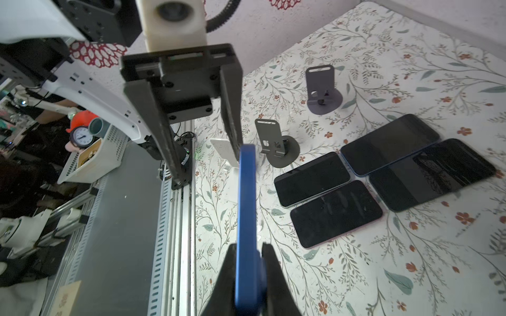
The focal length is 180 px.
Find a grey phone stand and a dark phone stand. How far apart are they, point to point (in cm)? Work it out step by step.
Grey phone stand: at (324, 95), depth: about 40.9 cm
Dark phone stand: at (280, 147), depth: about 38.2 cm
Difference across the image: about 15.5 cm
Depth difference = 40.9 - 38.2 = 2.7 cm
Straight-line distance = sqrt(difference across the image^2 + depth difference^2) = sqrt(15.5^2 + 2.7^2) = 15.7 cm
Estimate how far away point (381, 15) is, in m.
0.514
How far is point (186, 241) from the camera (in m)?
0.435
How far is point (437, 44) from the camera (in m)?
0.395
